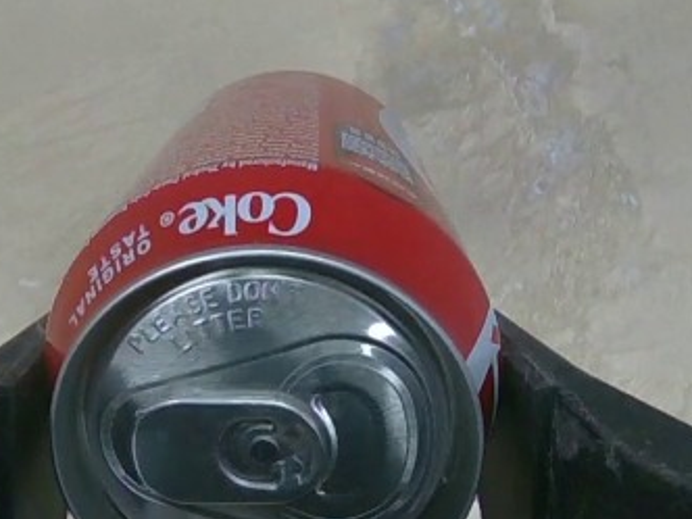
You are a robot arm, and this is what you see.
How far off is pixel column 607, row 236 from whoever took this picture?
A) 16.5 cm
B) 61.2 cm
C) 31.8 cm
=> C) 31.8 cm
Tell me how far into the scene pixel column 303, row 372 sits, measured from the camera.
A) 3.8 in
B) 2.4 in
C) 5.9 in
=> A) 3.8 in
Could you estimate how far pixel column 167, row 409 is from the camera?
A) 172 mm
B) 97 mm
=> B) 97 mm
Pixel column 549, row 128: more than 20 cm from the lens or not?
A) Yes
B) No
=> A) Yes
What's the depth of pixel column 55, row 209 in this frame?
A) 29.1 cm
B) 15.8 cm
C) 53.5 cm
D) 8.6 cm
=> A) 29.1 cm
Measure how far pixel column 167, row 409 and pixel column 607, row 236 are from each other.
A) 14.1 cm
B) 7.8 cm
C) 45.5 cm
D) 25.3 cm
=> D) 25.3 cm
